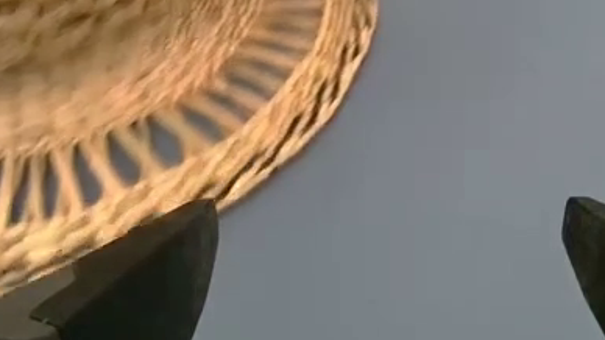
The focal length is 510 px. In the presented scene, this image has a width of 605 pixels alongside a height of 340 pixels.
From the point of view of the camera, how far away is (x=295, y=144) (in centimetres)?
23.5

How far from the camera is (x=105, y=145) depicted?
23.7 cm

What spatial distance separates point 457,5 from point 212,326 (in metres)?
0.230

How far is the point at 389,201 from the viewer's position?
0.728 ft

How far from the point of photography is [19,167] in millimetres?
230

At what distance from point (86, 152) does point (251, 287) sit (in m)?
0.100

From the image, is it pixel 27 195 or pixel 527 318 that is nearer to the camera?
pixel 527 318

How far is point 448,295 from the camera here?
0.645 feet

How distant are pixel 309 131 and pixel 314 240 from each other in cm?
5.4

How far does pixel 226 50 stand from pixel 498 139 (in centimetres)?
14.8

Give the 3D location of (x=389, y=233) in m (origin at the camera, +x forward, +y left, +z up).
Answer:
(0.213, -0.037, -0.026)

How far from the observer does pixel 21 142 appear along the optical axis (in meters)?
0.237

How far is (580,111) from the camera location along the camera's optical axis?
0.250m

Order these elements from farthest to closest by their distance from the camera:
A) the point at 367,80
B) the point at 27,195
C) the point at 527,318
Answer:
the point at 367,80 → the point at 27,195 → the point at 527,318

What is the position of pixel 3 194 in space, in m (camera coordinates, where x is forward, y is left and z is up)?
(0.222, 0.124, -0.010)

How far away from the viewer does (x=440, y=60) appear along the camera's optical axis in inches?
10.72

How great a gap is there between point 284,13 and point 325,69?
0.175 ft

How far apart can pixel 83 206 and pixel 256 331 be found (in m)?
0.091

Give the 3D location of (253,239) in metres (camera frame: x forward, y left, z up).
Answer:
(0.213, 0.020, -0.028)

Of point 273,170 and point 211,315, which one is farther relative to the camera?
point 273,170

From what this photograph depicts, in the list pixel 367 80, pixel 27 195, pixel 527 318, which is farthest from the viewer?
pixel 367 80

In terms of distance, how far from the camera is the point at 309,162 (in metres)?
0.234

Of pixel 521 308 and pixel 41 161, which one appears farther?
pixel 41 161
